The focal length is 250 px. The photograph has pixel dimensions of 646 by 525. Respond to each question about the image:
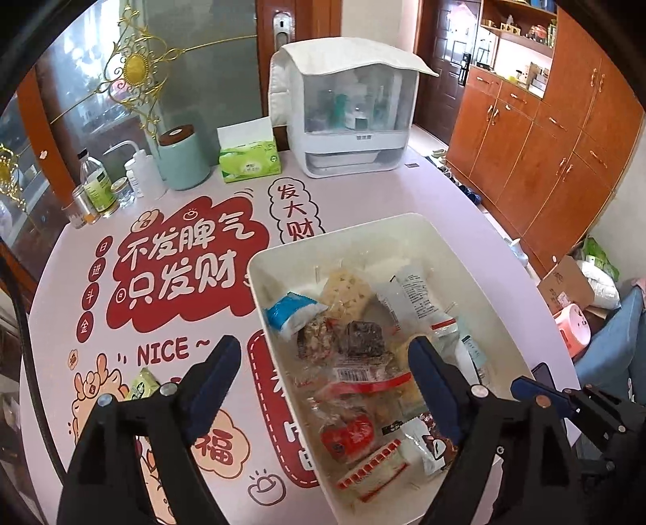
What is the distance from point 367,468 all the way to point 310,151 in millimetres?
493

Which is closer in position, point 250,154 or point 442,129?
point 250,154

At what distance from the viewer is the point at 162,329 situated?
0.990ft

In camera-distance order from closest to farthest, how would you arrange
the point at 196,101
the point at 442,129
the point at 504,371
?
the point at 504,371 → the point at 196,101 → the point at 442,129

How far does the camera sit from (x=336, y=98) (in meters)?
0.378

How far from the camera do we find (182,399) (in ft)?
0.220

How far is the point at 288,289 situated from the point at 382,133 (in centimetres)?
36.3

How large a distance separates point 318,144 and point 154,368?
0.464 m

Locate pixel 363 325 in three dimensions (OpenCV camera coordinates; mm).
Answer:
(44, 55, 256)

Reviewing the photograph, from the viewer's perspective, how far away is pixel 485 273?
37.1cm

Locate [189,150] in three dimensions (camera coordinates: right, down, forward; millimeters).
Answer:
(-283, -264, 434)

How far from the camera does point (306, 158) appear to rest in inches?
18.00

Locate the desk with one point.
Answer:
(232, 501)

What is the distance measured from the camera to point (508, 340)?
213 millimetres

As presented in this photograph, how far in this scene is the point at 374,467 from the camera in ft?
0.565

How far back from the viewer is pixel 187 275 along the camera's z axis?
359mm

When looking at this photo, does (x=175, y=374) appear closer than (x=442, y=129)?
Yes

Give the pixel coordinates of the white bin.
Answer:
[259,282]

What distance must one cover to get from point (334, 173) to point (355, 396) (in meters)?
0.443
